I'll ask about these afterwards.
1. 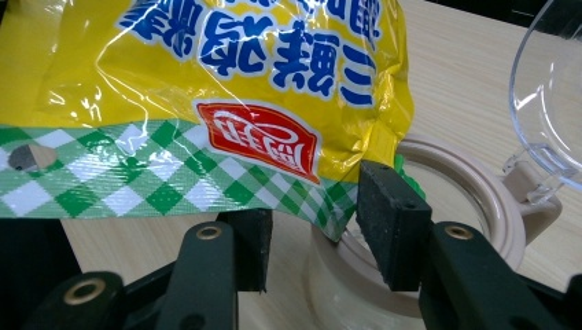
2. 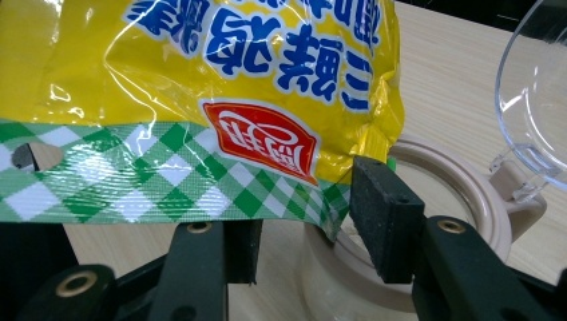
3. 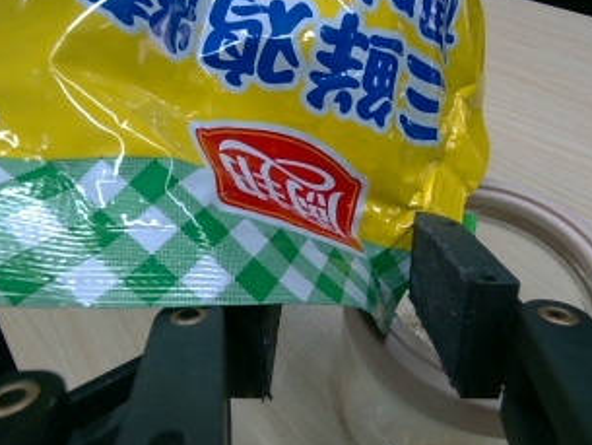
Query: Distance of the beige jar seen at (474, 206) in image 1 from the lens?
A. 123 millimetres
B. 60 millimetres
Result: A. 123 millimetres
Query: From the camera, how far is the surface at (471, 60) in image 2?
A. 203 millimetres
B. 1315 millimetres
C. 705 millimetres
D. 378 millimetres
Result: D. 378 millimetres
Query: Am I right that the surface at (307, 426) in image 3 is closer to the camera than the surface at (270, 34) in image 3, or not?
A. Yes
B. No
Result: B. No
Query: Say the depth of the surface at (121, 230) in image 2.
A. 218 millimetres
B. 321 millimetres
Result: A. 218 millimetres
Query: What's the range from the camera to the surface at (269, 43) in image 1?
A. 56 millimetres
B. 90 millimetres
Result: B. 90 millimetres
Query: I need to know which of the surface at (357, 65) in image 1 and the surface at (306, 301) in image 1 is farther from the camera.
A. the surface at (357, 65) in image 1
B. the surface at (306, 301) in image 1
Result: B. the surface at (306, 301) in image 1
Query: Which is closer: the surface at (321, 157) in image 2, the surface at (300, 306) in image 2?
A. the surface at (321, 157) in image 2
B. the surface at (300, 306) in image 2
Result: A. the surface at (321, 157) in image 2
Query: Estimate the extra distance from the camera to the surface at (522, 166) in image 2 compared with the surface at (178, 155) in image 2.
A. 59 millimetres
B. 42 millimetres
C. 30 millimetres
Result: B. 42 millimetres
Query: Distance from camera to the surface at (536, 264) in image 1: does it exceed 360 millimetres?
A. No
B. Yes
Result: A. No
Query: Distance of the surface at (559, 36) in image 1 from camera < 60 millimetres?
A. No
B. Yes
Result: A. No
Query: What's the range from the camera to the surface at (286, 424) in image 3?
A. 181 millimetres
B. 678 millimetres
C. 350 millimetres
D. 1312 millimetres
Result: A. 181 millimetres
